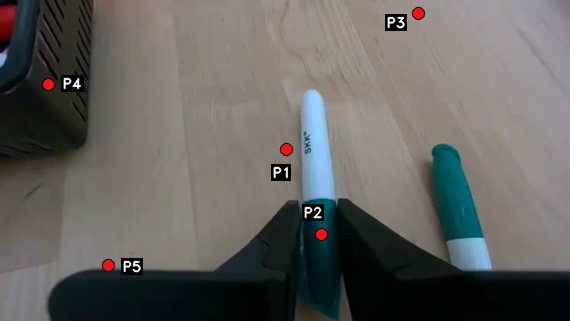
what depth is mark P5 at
3.9 inches
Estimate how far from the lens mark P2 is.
3.8 inches
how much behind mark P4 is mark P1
1.4 inches
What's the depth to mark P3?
6.1 inches
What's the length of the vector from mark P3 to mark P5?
7.2 inches
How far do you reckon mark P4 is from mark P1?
3.2 inches
